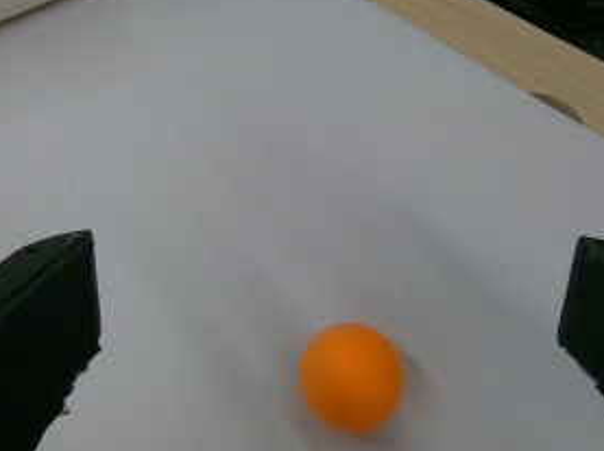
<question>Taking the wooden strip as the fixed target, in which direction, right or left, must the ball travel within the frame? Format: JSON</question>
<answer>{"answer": "right"}</answer>
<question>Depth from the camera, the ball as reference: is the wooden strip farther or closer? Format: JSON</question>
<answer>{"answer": "farther"}</answer>
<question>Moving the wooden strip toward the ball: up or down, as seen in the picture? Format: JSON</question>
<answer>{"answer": "down"}</answer>
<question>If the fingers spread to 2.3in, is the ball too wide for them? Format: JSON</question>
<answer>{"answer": false}</answer>
